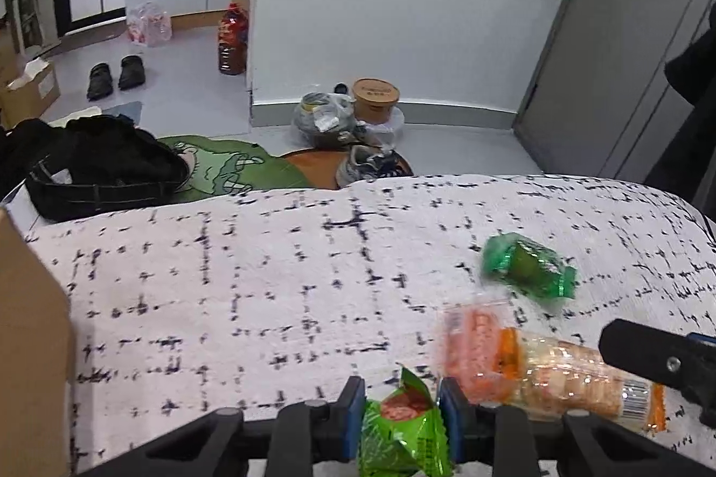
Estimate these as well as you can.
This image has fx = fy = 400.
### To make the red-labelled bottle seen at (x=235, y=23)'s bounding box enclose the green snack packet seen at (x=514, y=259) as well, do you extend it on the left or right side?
Right.

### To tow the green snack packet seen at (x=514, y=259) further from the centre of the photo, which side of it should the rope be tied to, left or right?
Right.

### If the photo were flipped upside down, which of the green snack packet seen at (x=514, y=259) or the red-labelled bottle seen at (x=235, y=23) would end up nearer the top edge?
The green snack packet.

